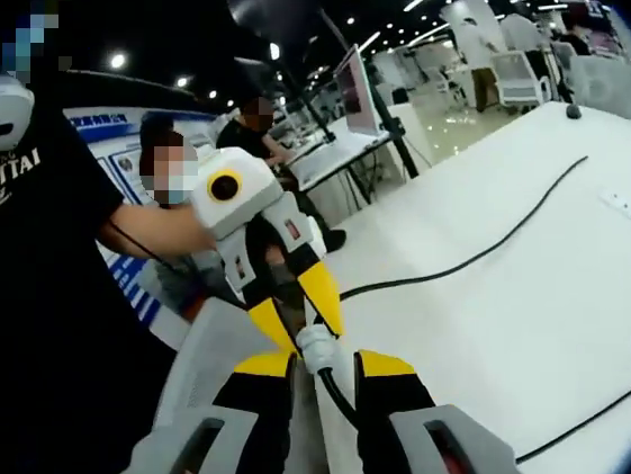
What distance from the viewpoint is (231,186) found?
173 millimetres

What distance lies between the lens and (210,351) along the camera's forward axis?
27.5cm

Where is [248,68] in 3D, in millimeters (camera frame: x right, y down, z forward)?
(-347, -868, 965)

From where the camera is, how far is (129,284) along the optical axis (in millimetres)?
1104

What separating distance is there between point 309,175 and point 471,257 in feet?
1.515

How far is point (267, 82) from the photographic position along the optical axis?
3.779 ft

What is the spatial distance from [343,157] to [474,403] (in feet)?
1.881

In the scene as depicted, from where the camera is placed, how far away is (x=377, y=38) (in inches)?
156.95

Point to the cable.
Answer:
(336, 392)

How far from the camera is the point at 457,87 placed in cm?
291.9

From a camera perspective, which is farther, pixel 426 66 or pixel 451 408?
pixel 426 66

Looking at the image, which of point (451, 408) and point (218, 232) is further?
point (218, 232)

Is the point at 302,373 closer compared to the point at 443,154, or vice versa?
the point at 302,373

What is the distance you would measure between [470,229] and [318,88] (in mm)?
5348

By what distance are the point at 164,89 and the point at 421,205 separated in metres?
3.344

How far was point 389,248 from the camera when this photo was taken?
0.446 metres

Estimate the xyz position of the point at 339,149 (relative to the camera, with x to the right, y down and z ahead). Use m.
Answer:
(0.071, -0.265, 0.682)

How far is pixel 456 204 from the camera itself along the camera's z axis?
425mm
